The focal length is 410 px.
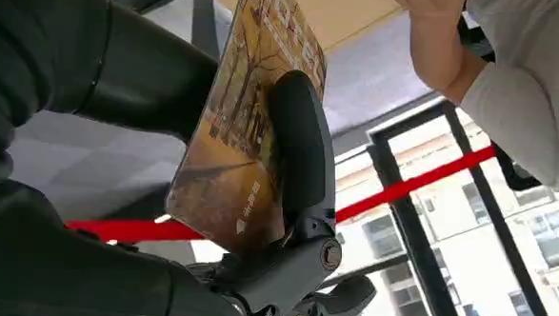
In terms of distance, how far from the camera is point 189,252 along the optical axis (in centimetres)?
328.6

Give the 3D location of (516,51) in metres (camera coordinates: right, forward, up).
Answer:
(0.426, 0.725, 0.191)

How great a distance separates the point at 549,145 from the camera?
0.67 meters

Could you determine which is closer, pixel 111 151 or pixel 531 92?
pixel 531 92

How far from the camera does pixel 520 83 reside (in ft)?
2.21

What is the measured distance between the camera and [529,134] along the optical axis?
673mm

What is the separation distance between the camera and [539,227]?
3.16 meters

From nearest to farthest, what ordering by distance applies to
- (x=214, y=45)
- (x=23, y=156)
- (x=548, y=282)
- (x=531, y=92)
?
(x=531, y=92) < (x=214, y=45) < (x=23, y=156) < (x=548, y=282)

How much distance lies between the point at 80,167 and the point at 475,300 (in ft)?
10.15

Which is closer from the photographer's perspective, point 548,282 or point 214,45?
point 214,45

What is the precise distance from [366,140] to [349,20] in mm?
3220

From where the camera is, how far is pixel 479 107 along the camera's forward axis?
69.4 centimetres

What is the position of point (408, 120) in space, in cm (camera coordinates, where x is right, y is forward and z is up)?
(118.1, 374.2, 34.3)

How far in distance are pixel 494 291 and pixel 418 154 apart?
134.5 cm

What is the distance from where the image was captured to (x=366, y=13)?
54.5 centimetres

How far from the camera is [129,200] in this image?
3.37 m

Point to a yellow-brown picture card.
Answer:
(244, 120)
